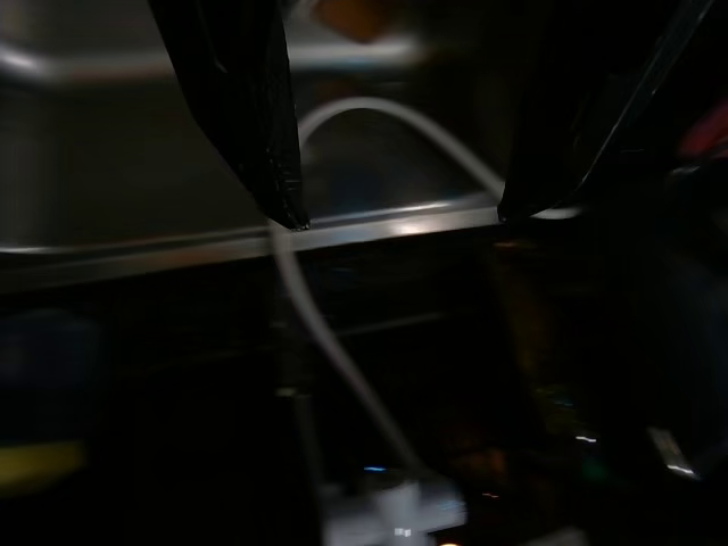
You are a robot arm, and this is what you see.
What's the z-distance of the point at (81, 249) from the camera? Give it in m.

0.369 meters

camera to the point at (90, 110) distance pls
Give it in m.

0.406 meters

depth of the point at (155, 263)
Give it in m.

0.393 meters

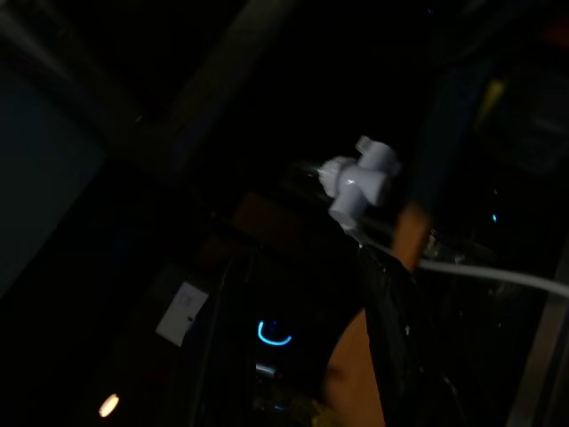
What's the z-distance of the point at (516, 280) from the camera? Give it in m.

0.385 meters

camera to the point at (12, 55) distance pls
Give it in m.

0.444 meters

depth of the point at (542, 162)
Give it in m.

0.488 meters

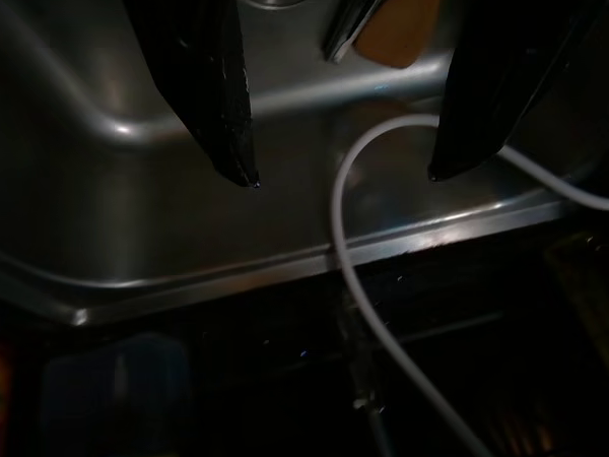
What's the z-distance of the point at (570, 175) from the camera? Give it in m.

0.381 meters

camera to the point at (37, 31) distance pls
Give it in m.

0.328 meters

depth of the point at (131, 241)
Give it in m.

0.384 meters

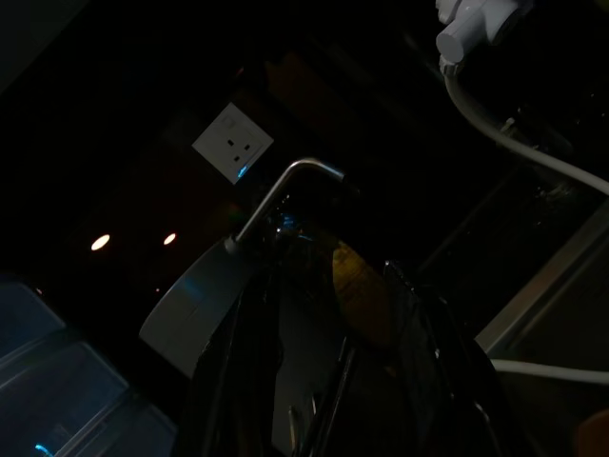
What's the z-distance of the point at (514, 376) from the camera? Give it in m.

0.356 meters

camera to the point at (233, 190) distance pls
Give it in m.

0.507 meters

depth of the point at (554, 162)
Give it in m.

0.397 meters

